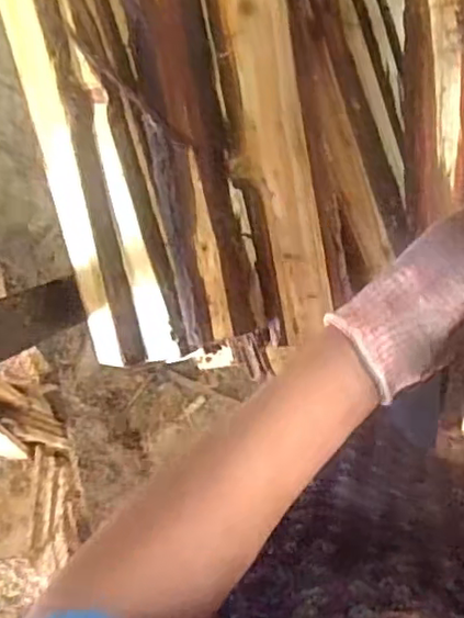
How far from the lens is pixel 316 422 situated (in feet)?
1.272

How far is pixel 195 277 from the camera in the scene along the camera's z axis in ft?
1.876

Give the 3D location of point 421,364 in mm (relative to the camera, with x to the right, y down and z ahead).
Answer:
(116, 34, 403)

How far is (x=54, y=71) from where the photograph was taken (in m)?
0.599

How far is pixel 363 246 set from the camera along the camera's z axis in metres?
0.583

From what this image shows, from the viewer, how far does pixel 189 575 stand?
367 millimetres

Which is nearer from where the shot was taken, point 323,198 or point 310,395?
point 310,395

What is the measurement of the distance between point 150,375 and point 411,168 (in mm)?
951

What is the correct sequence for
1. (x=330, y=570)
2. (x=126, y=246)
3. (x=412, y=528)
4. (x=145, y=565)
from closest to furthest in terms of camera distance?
(x=145, y=565), (x=330, y=570), (x=412, y=528), (x=126, y=246)

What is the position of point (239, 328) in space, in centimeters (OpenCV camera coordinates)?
(0.8, 1.7, 58.6)

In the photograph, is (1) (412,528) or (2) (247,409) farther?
(1) (412,528)

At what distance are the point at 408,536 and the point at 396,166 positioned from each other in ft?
1.009

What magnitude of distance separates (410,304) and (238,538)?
16.1 centimetres

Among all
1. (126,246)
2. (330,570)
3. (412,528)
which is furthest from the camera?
(126,246)

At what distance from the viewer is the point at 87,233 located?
639 millimetres

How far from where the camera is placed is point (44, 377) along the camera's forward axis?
4.102 ft

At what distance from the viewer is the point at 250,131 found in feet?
1.829

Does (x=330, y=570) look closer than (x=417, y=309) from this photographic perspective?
No

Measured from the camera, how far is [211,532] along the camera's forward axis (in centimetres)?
37.2

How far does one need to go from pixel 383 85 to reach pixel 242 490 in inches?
14.59

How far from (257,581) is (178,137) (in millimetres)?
340

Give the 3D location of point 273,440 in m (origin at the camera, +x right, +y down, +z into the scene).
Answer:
(0.024, 0.073, 0.378)

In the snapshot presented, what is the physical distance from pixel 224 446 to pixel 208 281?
0.709 feet
